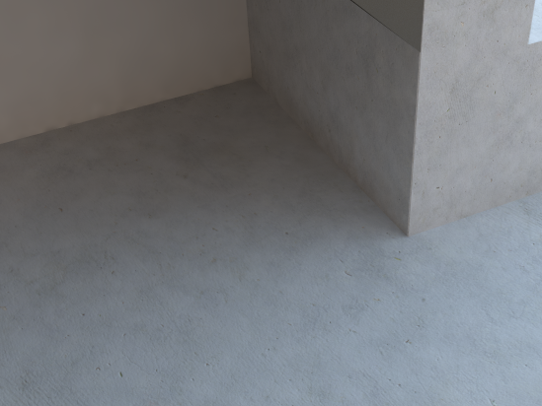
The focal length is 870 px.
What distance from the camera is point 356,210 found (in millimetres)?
2716

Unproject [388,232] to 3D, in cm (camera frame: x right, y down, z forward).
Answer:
(35, 9, 262)

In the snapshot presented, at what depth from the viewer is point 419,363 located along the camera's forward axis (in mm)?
2167

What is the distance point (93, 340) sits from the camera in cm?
230

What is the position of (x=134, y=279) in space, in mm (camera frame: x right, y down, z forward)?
(-391, 219, 2499)

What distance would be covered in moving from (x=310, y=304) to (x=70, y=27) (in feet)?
4.42

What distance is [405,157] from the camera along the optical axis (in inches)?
97.6

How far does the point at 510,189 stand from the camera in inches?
105

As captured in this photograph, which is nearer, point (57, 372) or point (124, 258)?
point (57, 372)

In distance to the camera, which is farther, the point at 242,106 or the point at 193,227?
the point at 242,106

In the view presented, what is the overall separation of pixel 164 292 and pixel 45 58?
1.07 metres

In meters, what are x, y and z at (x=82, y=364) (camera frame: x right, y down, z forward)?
(-0.49, 0.42, 2.23)

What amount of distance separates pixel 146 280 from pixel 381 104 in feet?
2.73

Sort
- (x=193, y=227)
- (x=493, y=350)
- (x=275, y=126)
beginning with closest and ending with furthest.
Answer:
(x=493, y=350) → (x=193, y=227) → (x=275, y=126)

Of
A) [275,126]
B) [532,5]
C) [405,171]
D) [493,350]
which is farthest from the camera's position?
[275,126]

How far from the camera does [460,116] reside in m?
2.43

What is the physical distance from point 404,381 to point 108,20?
1.69 metres

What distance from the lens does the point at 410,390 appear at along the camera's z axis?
2.09m

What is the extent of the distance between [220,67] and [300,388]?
1605 millimetres

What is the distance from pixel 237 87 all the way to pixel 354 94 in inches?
32.7

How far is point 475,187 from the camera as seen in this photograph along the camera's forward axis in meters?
2.61

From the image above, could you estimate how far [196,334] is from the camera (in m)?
2.30
